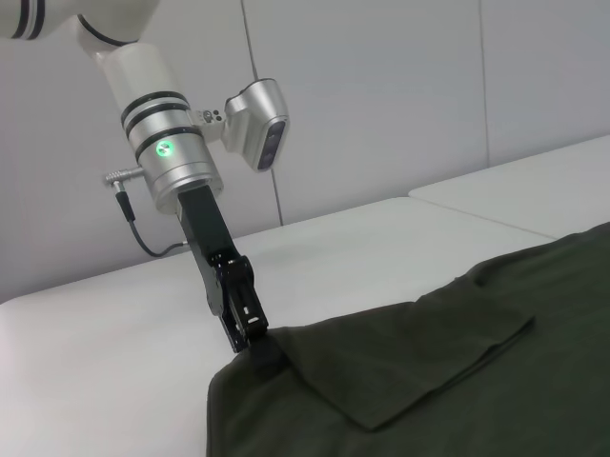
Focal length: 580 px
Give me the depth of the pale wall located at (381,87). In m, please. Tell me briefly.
The pale wall located at (381,87) sits about 0.898 metres away.
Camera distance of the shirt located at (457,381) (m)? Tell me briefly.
Maybe 0.395 metres.
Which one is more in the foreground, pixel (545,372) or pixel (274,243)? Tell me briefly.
Looks like pixel (545,372).
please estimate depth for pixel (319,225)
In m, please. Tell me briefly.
Its depth is about 0.841 metres.
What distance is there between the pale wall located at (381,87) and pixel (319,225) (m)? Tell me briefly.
0.242 metres or so.
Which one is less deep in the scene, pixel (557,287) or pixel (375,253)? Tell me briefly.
The nearer one is pixel (557,287).
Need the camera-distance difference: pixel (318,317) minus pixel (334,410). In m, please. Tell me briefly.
Around 0.155 metres, I think.
